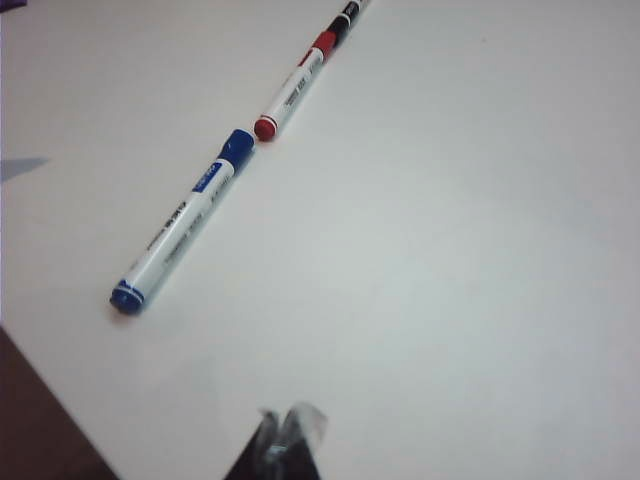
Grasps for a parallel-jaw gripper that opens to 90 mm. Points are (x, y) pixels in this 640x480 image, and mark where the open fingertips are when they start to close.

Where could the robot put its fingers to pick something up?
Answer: [[170, 209], [220, 218]]

